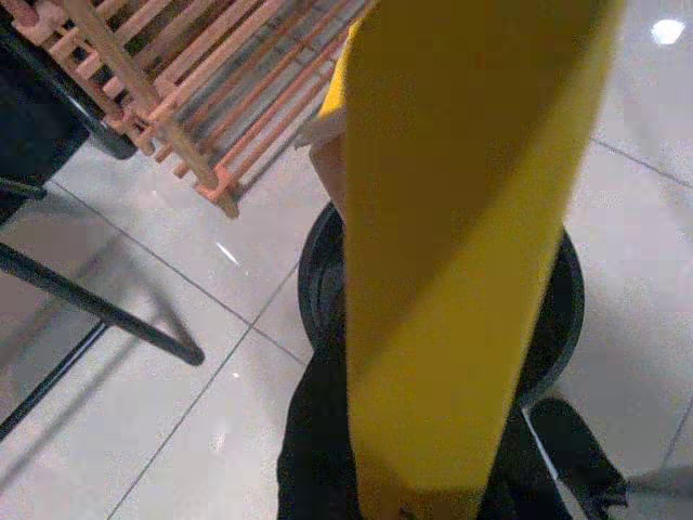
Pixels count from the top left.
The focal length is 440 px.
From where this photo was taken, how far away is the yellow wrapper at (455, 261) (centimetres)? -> 4 centimetres
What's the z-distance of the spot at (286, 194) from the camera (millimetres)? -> 693 millimetres
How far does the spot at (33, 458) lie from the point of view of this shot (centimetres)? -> 60 centimetres
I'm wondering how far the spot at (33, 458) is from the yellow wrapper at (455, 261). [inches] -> 30 inches
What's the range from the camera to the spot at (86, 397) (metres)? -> 0.62 metres
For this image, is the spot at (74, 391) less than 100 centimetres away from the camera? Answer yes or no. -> Yes
